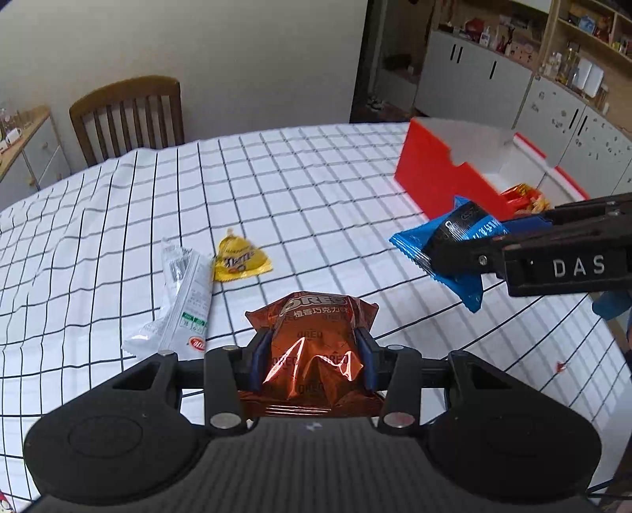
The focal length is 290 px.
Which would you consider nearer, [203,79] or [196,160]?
[196,160]

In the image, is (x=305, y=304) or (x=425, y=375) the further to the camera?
(x=305, y=304)

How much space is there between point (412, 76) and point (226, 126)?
80.13 inches

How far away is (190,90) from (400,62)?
2345 millimetres

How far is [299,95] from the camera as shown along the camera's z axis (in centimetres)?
110.2

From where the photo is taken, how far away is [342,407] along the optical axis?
0.340 ft

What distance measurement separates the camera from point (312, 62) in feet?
3.29

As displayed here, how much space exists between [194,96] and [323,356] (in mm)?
1132

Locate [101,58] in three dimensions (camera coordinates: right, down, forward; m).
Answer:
(-0.717, -0.696, 0.618)

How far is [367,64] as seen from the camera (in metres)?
2.52

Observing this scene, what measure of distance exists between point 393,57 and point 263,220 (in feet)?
9.73

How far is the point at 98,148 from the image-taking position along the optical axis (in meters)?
0.84

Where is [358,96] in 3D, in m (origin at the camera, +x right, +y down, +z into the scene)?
(0.462, -1.711, 2.663)

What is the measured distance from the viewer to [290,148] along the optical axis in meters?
0.47

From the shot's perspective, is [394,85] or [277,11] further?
[394,85]

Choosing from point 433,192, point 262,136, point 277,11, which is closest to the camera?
point 433,192

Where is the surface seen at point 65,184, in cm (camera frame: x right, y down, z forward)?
(-44.0, -14.0, 37.4)

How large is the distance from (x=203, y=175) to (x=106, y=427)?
0.41m

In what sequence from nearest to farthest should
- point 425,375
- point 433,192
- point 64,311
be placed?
point 425,375 < point 64,311 < point 433,192

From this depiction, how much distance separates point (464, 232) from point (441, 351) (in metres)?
0.15

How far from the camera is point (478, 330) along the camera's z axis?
0.898 ft

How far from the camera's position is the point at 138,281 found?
0.28 m

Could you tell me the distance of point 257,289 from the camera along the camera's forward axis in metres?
0.29
